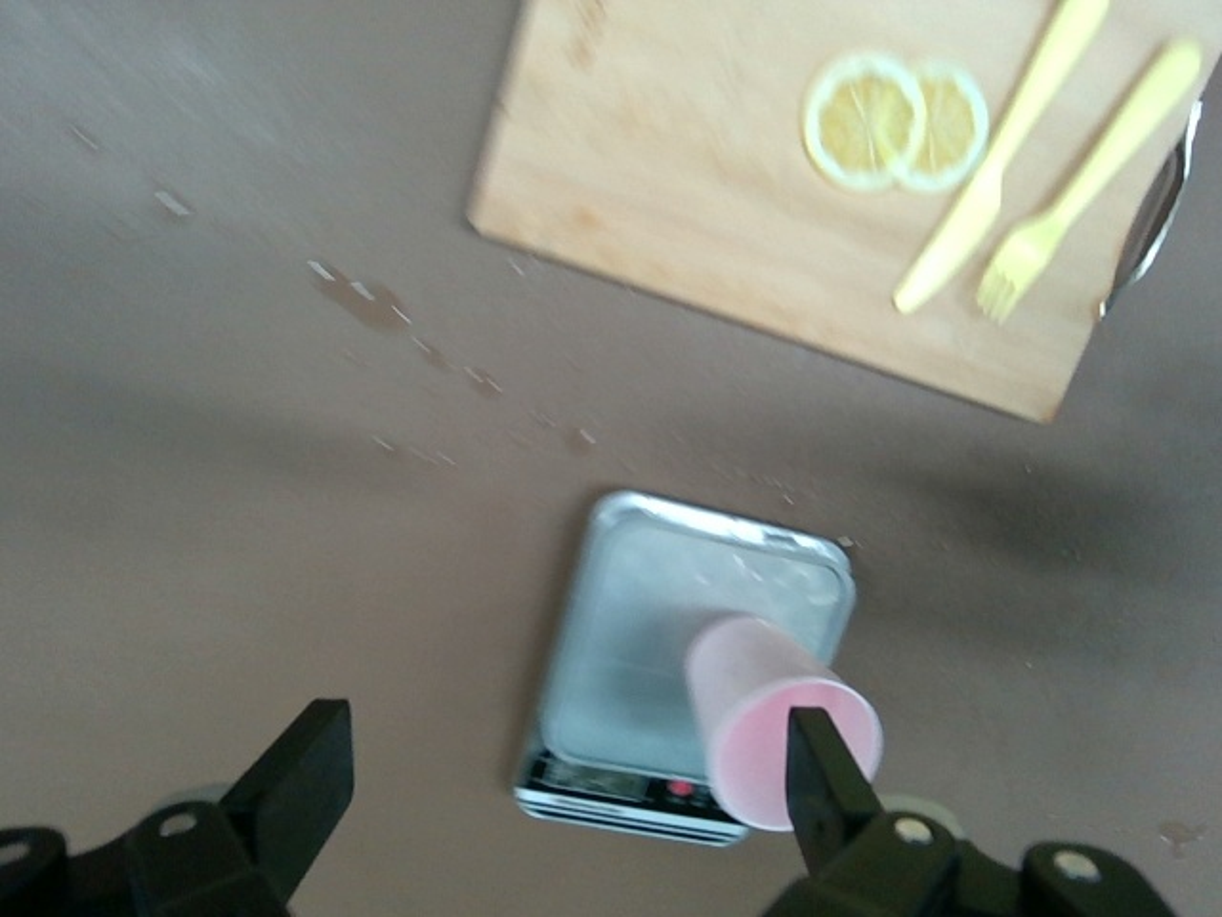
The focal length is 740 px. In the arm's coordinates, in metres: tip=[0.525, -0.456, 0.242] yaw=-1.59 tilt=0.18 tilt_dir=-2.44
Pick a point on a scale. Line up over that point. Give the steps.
Scale: pixel (613, 759)
Going straight down, the gripper lands at: (542, 483)
Offset right in the picture ≈ 0.032 m
Offset up in the picture ≈ -0.149 m
Picture right, in the arm's axes = (cos(yaw), sin(yaw)) = (cos(-1.59), sin(-1.59)) = (-0.019, -1.000)
Picture up, in the arm's axes = (-sin(yaw), cos(yaw)) = (1.000, -0.019)
Move = offset right × picture right + offset up × picture up = 0.032 × (-0.019, -1.000) + (-0.149) × (1.000, -0.019) = (-0.150, -0.029) m
New position = tip + move = (0.525, -0.456) + (-0.150, -0.029) = (0.375, -0.485) m
Distance to move = √((-0.150)² + (-0.029)²) = 0.153 m
Lined up to begin with (within 0.02 m)? 0.153 ≥ 0.02, so no
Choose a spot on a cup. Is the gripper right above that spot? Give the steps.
Cup: pixel (749, 673)
Going straight down, the gripper lands at: (542, 483)
Offset right in the picture ≈ 0.086 m
Offset up in the picture ≈ -0.066 m
Picture right, in the arm's axes = (cos(yaw), sin(yaw)) = (cos(-1.59), sin(-1.59)) = (-0.019, -1.000)
Picture up, in the arm's axes = (-sin(yaw), cos(yaw)) = (1.000, -0.019)
Move = offset right × picture right + offset up × picture up = 0.086 × (-0.019, -1.000) + (-0.066) × (1.000, -0.019) = (-0.068, -0.085) m
New position = tip + move = (0.525, -0.456) + (-0.068, -0.085) = (0.457, -0.541) m
Distance to move = √((-0.068)² + (-0.085)²) = 0.109 m
Lined up (within 0.02 m)? 0.109 ≥ 0.02, so no
